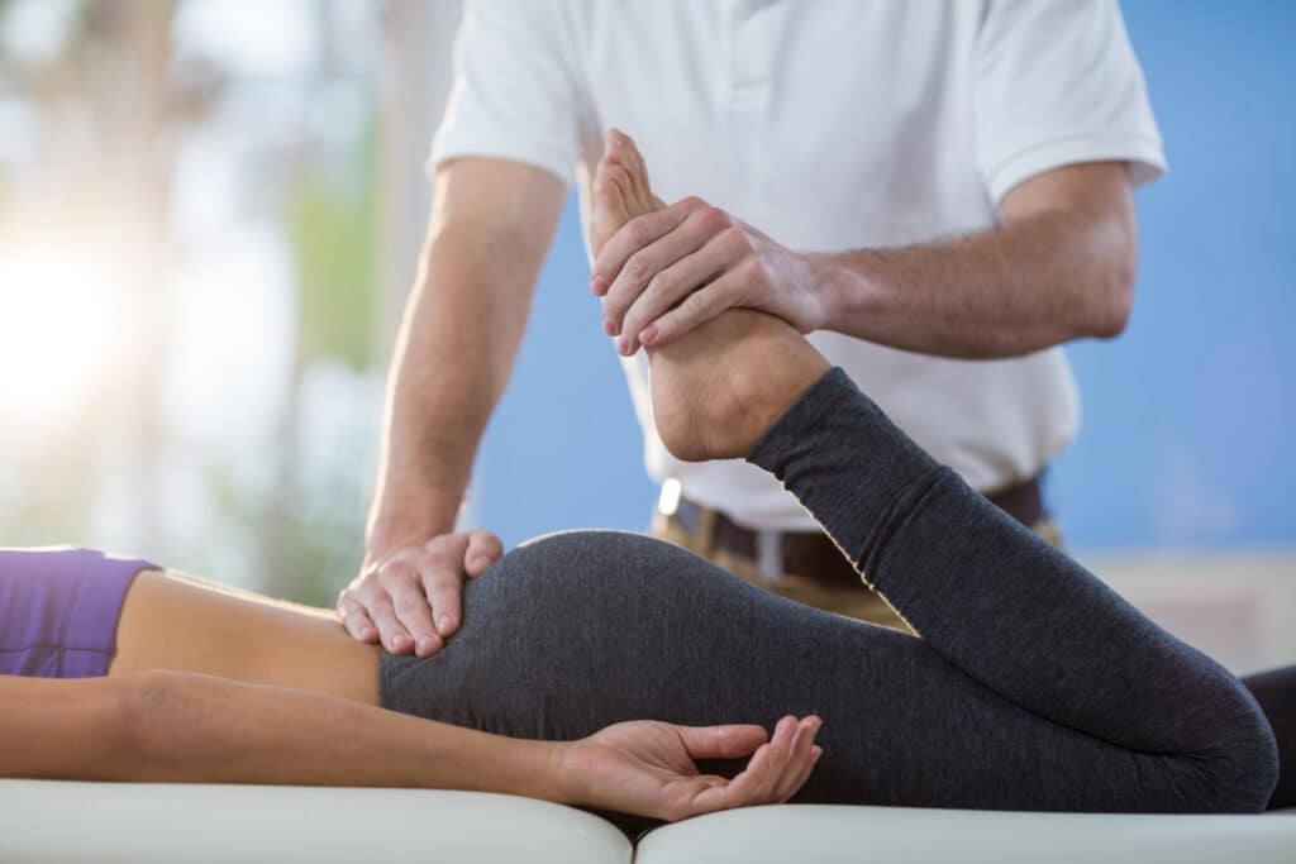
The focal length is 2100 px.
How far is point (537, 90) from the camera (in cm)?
171.9
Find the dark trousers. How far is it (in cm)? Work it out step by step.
Pixel: (880, 695)
Edges: (466, 597), (1262, 714)
Size in the image = sqrt((1262 - 466)^2 + (714 - 597)^2) = 805 px
True size ≈ 46.0 cm
Distance from the camera = focal length * true size / size in the image = 2100 * 46.0 / 805 = 120.0 cm
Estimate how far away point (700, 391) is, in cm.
125.4
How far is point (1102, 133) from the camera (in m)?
1.591
